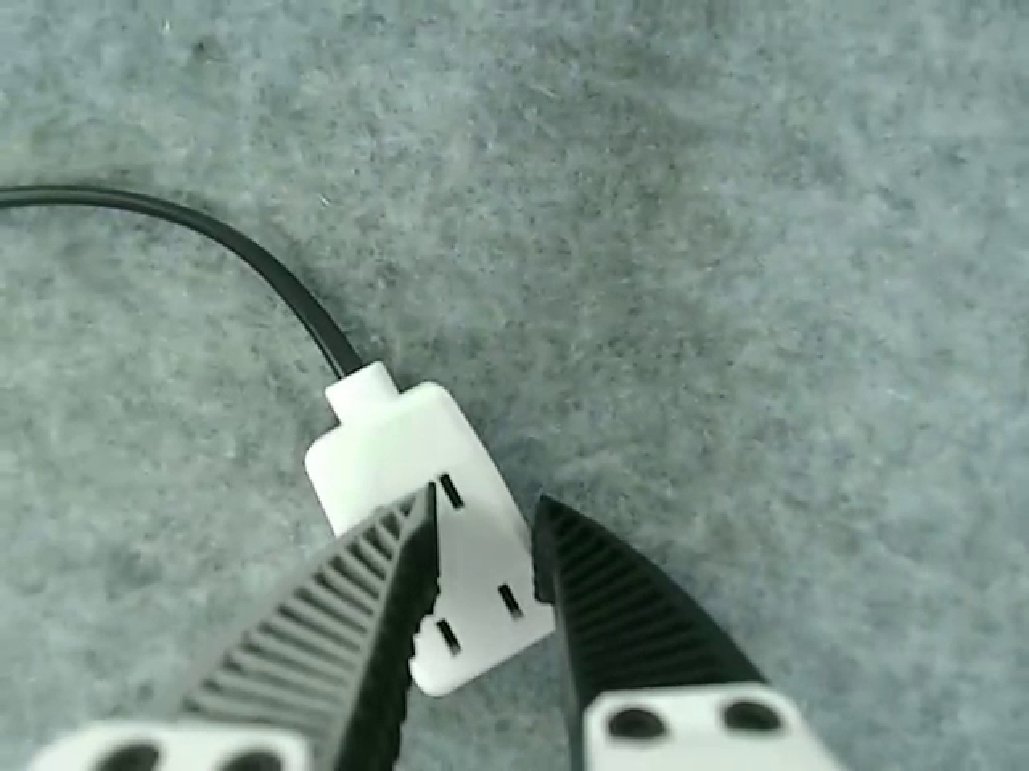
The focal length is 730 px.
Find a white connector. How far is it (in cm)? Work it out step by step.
Location: (397, 442)
Endpoints: (349, 375), (502, 661)
Size in the image = √((502 - 349)² + (661 - 375)²) = 324 px
Physical size ≈ 5.8 cm
Distance = focal length × physical size / size in the image = 730 × 5.8 / 324 = 13.1 cm
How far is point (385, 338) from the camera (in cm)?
13.9
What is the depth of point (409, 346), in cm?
14.0
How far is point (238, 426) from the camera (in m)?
0.135
